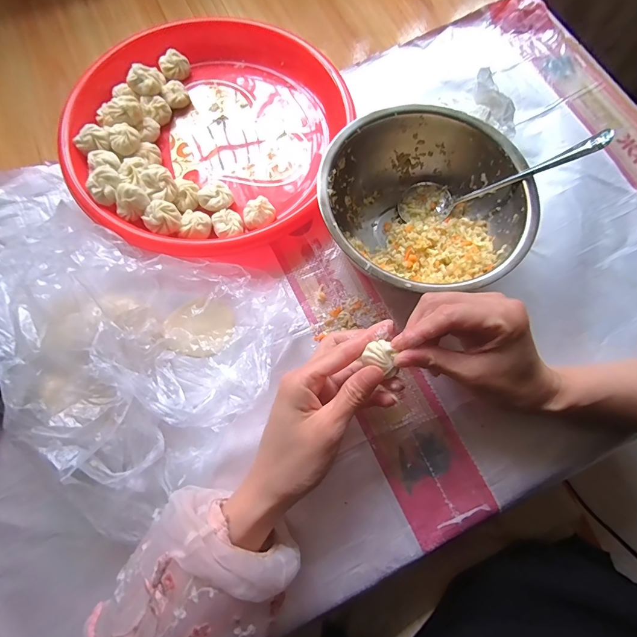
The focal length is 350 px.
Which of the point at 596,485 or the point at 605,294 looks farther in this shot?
the point at 596,485

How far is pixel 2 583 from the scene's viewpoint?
0.912 ft

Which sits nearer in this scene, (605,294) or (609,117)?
(605,294)

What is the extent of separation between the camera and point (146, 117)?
0.385 metres

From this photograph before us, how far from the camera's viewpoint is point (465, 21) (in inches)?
17.98

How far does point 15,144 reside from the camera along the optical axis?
0.402m

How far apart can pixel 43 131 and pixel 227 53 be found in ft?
0.767

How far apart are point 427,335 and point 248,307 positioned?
0.165 m

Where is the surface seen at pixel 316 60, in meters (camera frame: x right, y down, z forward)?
(-0.001, -0.297, 0.399)

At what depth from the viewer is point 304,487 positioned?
0.759 feet

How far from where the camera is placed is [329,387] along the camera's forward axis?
27.8 centimetres

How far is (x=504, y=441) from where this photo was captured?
305 millimetres

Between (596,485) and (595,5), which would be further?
(596,485)

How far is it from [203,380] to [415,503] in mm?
212

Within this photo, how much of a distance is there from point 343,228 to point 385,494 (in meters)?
0.249

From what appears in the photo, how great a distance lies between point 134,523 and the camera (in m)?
0.269

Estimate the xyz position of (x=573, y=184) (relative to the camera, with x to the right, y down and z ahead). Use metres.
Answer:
(0.283, -0.148, 0.377)

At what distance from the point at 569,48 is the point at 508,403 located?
0.499 meters

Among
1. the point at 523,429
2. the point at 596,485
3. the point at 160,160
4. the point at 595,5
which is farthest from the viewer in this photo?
the point at 596,485

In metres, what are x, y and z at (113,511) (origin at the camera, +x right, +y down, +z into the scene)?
(-0.151, 0.143, 0.263)

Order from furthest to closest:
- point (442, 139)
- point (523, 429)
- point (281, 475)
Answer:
point (442, 139) > point (523, 429) > point (281, 475)

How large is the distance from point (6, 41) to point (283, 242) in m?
0.453

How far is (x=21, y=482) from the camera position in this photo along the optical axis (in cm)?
28.8
